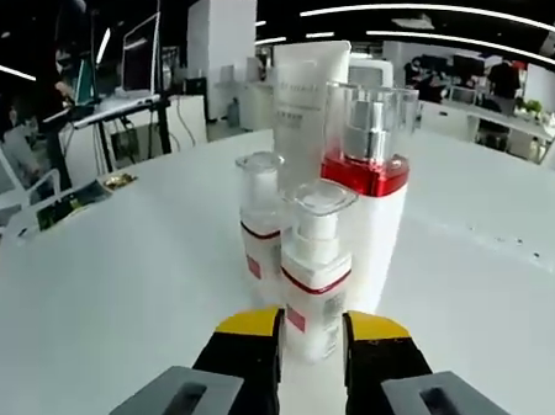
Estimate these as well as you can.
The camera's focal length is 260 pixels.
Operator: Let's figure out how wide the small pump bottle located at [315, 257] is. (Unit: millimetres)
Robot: 31 millimetres
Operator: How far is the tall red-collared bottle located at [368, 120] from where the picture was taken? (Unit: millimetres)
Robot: 107 millimetres
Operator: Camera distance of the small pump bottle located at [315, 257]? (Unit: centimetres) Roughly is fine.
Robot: 11 centimetres
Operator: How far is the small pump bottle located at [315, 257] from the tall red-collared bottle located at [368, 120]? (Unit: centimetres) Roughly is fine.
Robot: 6 centimetres
